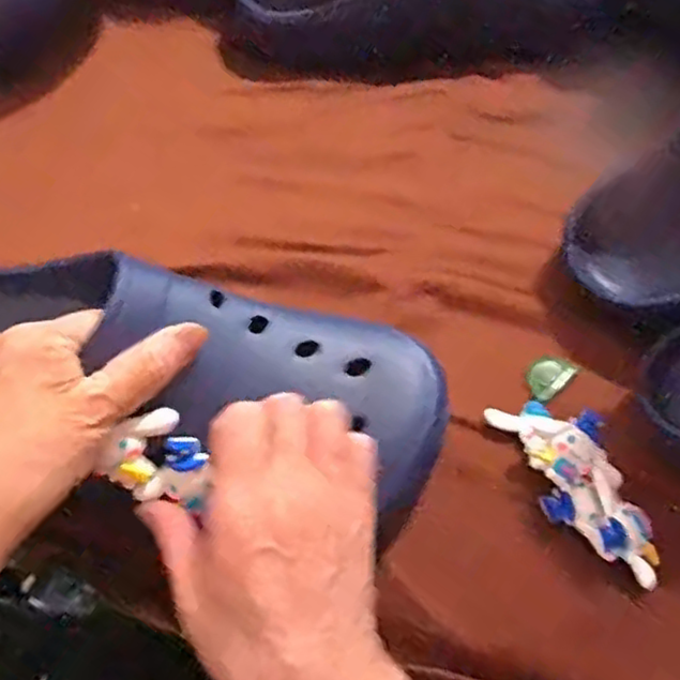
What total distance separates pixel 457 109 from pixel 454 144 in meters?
0.024

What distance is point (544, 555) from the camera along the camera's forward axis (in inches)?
15.26

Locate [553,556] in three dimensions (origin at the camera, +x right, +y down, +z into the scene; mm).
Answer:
(107, 107, 387)

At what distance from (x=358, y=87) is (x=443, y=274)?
168 millimetres

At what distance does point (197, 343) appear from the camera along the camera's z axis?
327mm

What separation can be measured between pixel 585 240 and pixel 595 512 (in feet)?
0.486

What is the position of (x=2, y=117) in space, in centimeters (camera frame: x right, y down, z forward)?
(-23.7, -15.7, 49.8)

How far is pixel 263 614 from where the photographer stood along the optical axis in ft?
0.904

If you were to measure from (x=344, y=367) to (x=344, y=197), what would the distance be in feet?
0.721

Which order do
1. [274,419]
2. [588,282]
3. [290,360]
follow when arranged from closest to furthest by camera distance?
[274,419], [290,360], [588,282]

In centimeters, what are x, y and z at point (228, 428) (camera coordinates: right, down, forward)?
(-4.5, 3.6, 30.2)

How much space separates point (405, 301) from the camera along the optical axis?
44.0 cm

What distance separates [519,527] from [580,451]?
0.165ft

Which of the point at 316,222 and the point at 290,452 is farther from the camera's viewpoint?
the point at 316,222

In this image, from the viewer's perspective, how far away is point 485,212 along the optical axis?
0.533m

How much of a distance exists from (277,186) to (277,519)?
1.027 feet

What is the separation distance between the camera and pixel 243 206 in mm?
540

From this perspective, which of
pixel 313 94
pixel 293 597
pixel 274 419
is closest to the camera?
pixel 293 597

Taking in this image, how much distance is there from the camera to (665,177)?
0.398 metres

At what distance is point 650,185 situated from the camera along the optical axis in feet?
1.320

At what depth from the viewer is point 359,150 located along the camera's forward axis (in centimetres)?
53.3

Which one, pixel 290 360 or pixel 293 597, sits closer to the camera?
pixel 293 597

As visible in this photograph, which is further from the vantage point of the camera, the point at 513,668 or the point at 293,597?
the point at 513,668
